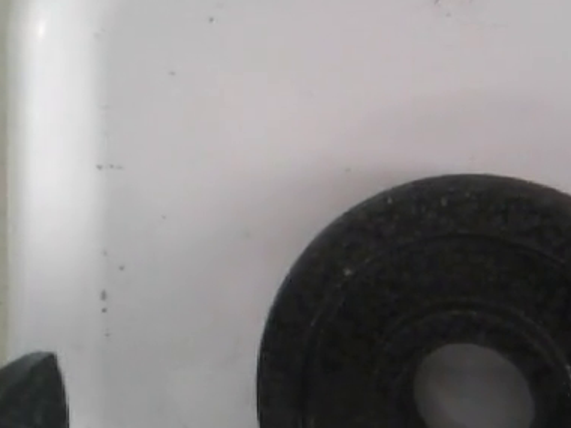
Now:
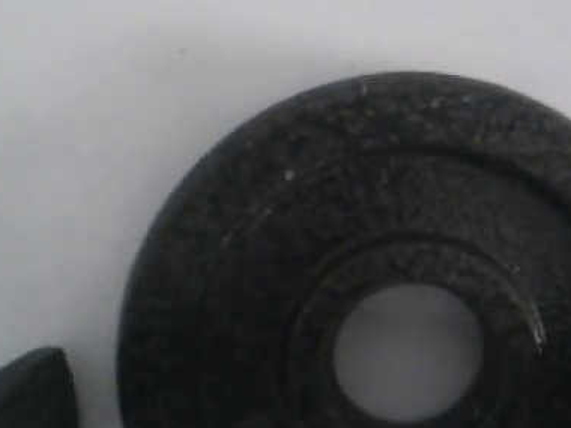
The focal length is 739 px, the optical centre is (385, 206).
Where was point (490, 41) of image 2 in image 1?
out of view
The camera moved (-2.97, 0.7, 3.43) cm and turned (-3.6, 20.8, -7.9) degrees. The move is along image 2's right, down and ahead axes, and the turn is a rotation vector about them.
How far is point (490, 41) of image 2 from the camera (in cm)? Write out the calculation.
Match in image 1: out of view, so can't triangulate
Depth by eye ≈ 11.6 cm
